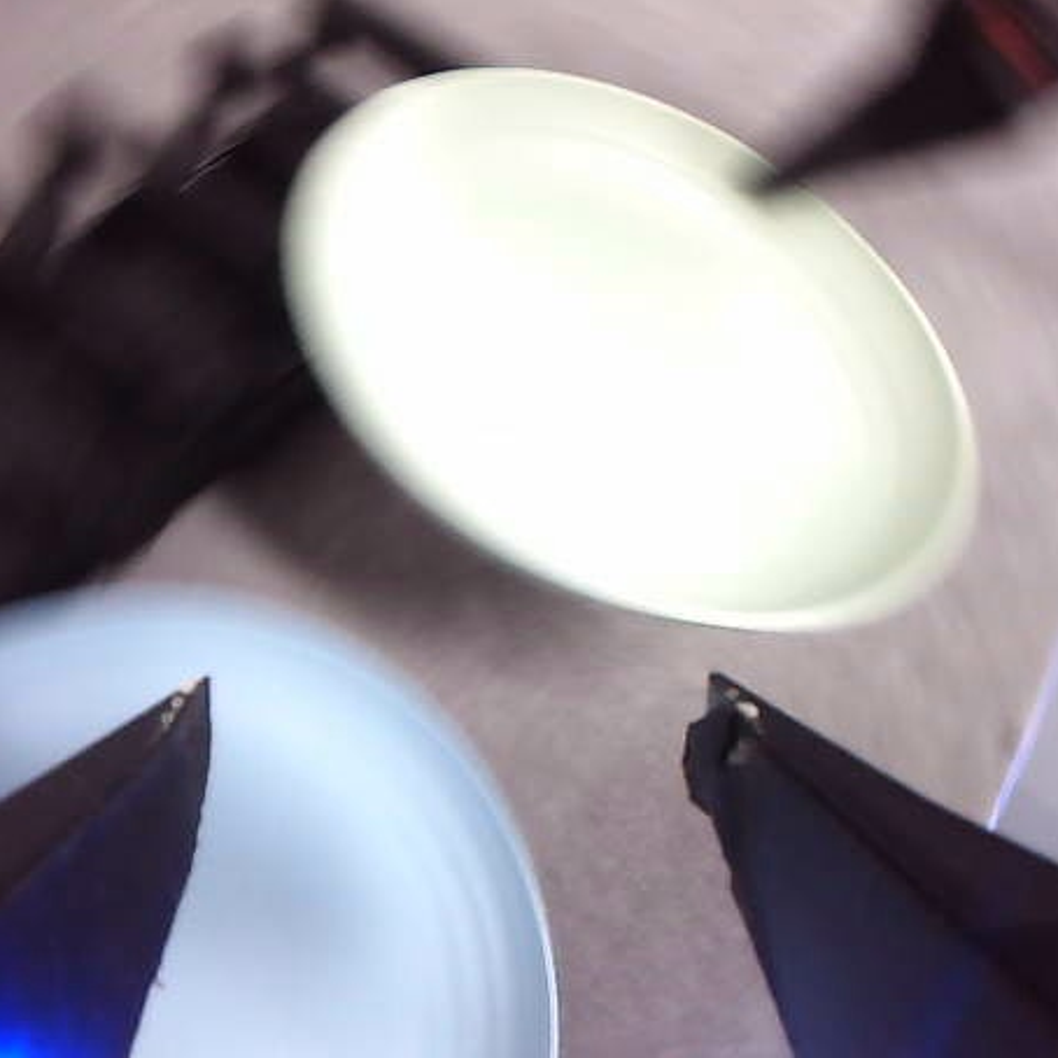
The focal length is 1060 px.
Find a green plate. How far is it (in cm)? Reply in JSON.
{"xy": [628, 346], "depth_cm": 34.3}
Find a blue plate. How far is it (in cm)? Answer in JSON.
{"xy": [346, 872], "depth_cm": 29.7}
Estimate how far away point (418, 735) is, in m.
0.32
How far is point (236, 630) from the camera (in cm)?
33.4
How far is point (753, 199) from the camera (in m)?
0.36
